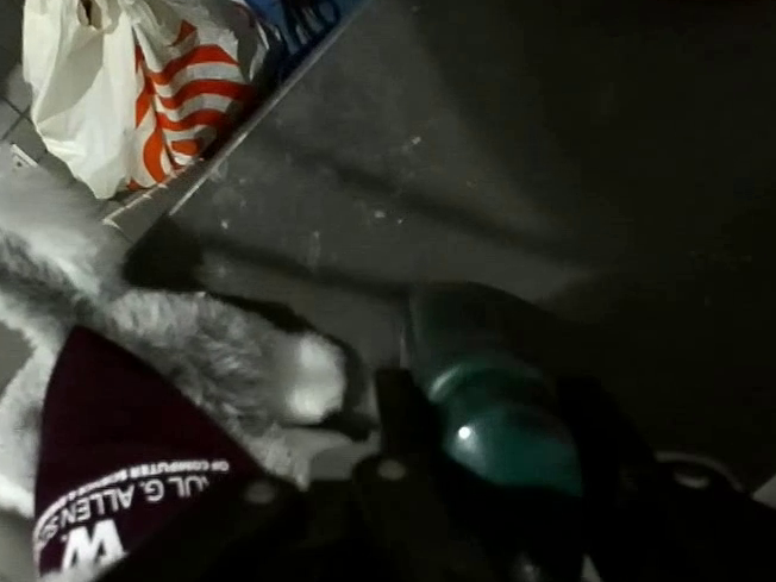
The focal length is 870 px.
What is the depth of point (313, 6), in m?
1.048
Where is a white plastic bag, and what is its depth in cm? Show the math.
Position in the image: (145, 45)
Edges: (23, 54), (266, 54)
Span in the image = 266 − 23 = 243 px
Real span ≈ 27.6 cm
Distance from the camera = focal length × real span ÷ span in the image = 870 × 27.6 ÷ 243 = 98.8 cm
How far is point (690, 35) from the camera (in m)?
0.254
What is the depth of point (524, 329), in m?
0.282
